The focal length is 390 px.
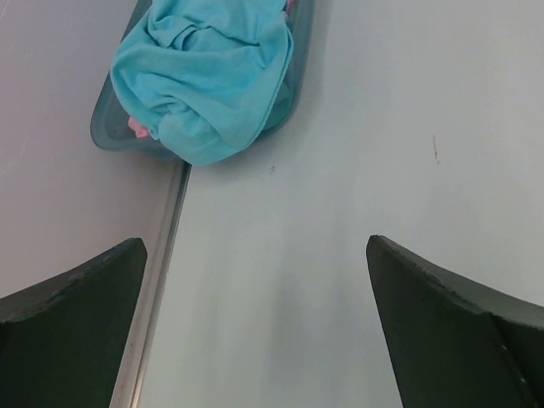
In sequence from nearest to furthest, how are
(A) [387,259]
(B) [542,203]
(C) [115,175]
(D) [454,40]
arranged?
(A) [387,259], (B) [542,203], (D) [454,40], (C) [115,175]

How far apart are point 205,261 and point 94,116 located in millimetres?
210

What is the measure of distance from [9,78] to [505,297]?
41.0 centimetres

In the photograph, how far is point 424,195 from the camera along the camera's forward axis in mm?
278

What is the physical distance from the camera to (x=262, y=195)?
356 mm

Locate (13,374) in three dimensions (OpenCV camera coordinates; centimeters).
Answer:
(-4.7, 3.1, 6.9)

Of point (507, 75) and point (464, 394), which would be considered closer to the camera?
point (464, 394)

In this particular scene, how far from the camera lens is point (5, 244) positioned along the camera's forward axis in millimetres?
322

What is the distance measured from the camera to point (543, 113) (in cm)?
26.0

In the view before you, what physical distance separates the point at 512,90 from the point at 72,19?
0.429m

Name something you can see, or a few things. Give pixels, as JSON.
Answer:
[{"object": "pink t-shirt", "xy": [138, 127]}]

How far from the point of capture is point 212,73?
0.319 metres

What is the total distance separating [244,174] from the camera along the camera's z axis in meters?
0.378

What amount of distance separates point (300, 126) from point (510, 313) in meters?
0.307

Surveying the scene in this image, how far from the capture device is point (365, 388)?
0.799 ft

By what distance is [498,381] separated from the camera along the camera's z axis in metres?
0.071

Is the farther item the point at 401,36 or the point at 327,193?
the point at 401,36

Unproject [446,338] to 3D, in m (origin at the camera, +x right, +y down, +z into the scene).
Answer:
(0.040, 0.031, 0.089)
